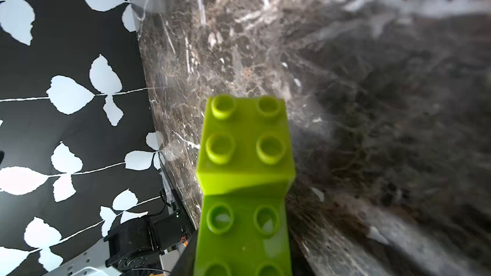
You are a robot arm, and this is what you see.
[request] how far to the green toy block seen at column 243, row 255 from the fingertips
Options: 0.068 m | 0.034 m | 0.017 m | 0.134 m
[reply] 0.034 m
